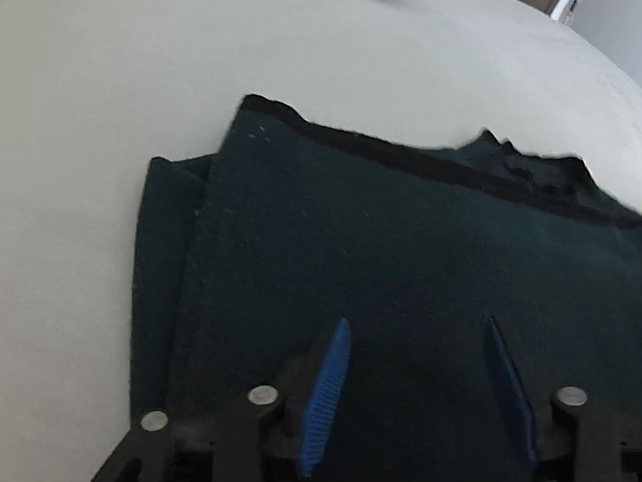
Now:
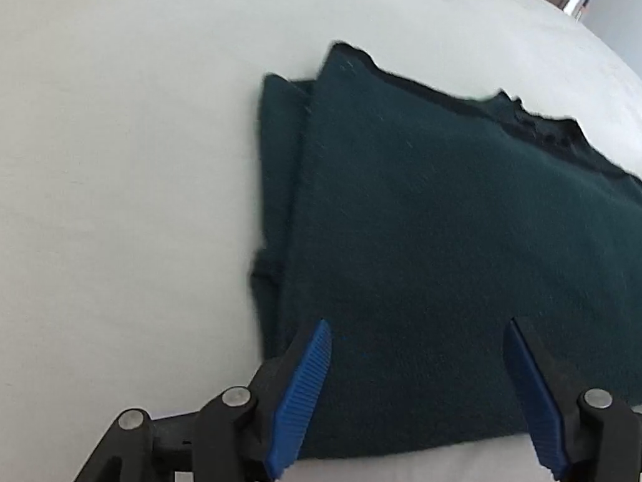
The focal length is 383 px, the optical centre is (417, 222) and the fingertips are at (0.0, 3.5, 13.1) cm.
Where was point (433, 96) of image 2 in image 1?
[388, 154]
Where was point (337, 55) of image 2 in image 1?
[245, 117]
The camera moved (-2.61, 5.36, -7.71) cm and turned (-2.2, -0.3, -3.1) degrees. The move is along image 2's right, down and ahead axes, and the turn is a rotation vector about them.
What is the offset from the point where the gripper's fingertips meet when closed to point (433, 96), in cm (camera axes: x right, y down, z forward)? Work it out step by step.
Match in image 1: (388, 154)
Lens distortion: too large to triangulate
Estimated depth ≈ 30.2 cm
Right of the camera ≈ 1.3 cm
Down from the camera ≈ -10.3 cm
Offset = (right, down, depth) - fingertips = (1.3, -10.3, 30.2) - (0.0, 3.5, 13.1) = (1.3, -13.8, 17.1) cm
If I closed now, would that point be between the fingertips? no
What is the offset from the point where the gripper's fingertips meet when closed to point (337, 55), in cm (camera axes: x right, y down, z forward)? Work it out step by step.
Match in image 1: (245, 117)
Lens distortion: significant, but it mostly cancels in the depth
Corrected for the turn = (245, 117) rotated by (2.2, 0.3, 3.1) degrees = (252, 92)
Shift in x = 252 - 337 = -85 px
Pixels from centre = 252 - 417 = -165 px
Depth = (focal length · move right - pixels from centre · move ahead) / shift = (383 · (-2.61) - (-165) · (-7.71)) / (-85) = (-999.63 - 1272.15) / (-85) = -2271.78 / (-85) = 26.7 cm
Right of the camera ≈ -6.1 cm
Down from the camera ≈ -12.7 cm
Offset = (right, down, depth) - fingertips = (-6.1, -12.7, 26.7) - (0.0, 3.5, 13.1) = (-6.1, -16.2, 13.6) cm
If I closed now, would that point be between the fingertips? no
